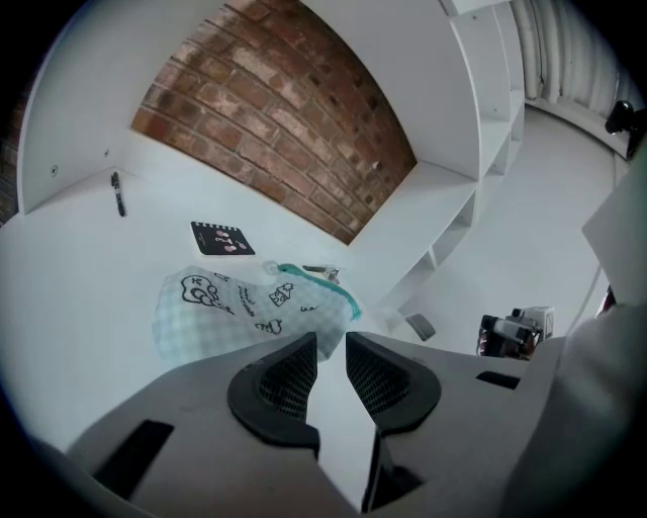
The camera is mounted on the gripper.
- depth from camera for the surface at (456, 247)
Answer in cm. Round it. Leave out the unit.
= 53
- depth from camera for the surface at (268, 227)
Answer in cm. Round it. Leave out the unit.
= 37
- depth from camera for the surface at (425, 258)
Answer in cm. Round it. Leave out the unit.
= 54
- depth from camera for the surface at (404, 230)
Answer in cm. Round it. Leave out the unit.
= 44
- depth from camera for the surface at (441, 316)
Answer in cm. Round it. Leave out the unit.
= 67
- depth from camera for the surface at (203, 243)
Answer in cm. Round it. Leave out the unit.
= 19
